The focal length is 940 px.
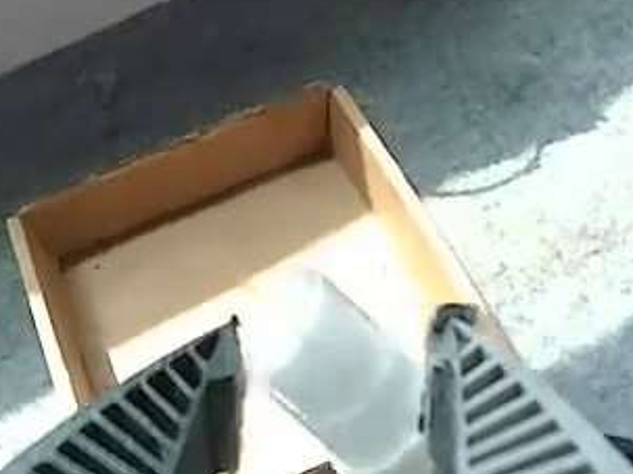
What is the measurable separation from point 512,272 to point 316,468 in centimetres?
12.3

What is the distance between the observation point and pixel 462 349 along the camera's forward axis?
0.387 ft

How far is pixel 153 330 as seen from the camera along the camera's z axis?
39.9cm

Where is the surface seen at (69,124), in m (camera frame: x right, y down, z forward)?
(-0.124, -0.057, 0.466)

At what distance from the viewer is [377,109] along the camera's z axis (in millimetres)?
453

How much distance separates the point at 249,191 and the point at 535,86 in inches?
5.70

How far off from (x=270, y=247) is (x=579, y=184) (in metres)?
0.138

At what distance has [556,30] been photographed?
0.467m

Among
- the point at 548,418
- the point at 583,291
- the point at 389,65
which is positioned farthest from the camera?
the point at 389,65

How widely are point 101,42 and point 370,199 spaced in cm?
18.2

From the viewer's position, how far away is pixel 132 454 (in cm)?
10.3

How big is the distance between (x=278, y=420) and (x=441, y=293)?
0.265ft

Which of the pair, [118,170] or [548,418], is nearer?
[548,418]

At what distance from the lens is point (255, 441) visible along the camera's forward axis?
1.209 ft

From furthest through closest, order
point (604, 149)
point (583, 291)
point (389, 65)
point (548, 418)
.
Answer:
point (389, 65), point (604, 149), point (583, 291), point (548, 418)

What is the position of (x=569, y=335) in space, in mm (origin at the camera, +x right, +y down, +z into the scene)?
(100, 39, 383)

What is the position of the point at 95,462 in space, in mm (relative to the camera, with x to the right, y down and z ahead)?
(-24, 24, 101)

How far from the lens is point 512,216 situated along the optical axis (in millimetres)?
415

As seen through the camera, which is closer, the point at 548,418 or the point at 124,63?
the point at 548,418

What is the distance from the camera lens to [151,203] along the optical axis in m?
0.421

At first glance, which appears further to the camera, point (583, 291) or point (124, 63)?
point (124, 63)

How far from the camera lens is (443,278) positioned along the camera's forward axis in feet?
1.198

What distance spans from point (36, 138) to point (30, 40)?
0.197 feet
